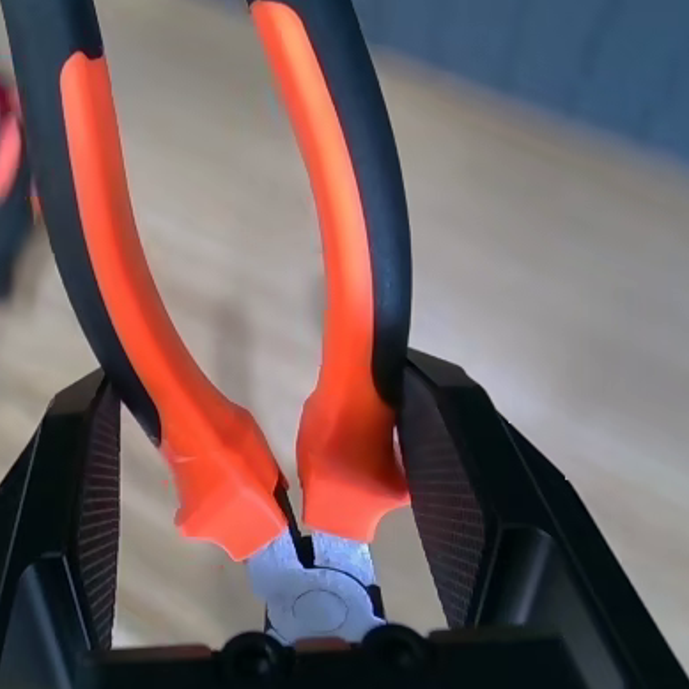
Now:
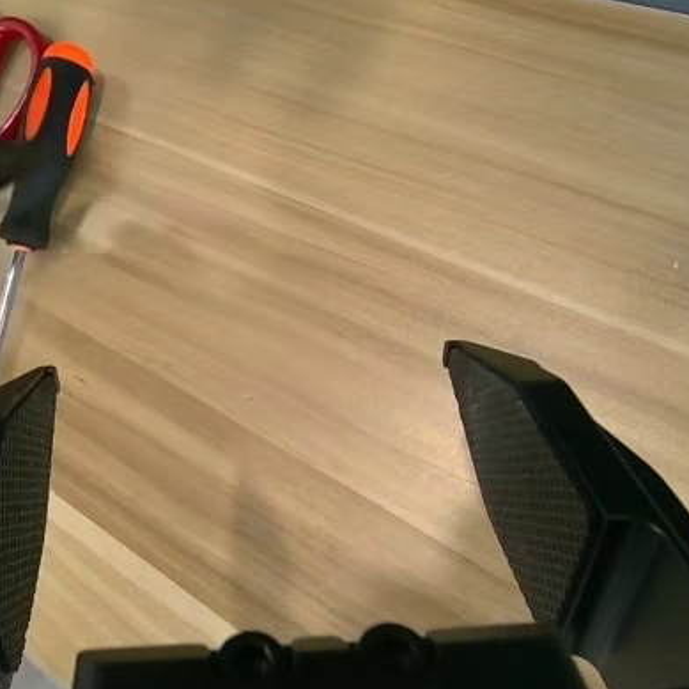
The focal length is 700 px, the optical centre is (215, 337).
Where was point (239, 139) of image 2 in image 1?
[205, 208]
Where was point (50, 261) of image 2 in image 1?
[8, 314]
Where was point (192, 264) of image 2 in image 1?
hidden
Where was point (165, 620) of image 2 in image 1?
hidden
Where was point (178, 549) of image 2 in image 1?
[140, 607]
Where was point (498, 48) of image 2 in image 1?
[450, 149]
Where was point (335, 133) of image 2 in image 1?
[298, 213]
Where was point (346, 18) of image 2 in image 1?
hidden
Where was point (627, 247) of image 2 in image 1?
[553, 347]
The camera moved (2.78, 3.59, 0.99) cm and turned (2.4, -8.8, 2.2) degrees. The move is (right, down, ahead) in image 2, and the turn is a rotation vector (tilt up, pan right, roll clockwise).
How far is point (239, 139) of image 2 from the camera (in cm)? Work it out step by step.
In image 1: (205, 208)
Lens distortion: small
With the camera's turn undone = (205, 208) rotated by (-2.4, 8.8, -2.2) degrees = (308, 236)
Shift in y = 236 - 139 = 97 px
Pixels from centre = 236 - 337 = -101 px
Depth = (focal length * move down - pixels from centre * move ahead) / shift = (700 * 3.59 - (-101) * 0.99) / 97 = (2513 - (-99.99)) / 97 = 2612.99 / 97 = 26.9 cm
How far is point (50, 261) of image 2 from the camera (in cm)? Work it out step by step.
In image 1: (8, 314)
Lens distortion: small
With the camera's turn undone = (8, 314) rotated by (-2.4, 8.8, -2.2) degrees = (121, 349)
Shift in y = 349 - 261 = 88 px
Pixels from centre = 349 - 337 = 12 px
Depth = (focal length * move down - pixels from centre * move ahead) / shift = (700 * 3.59 - 12 * 0.99) / 88 = (2513 - 11.88) / 88 = 2501.12 / 88 = 28.4 cm
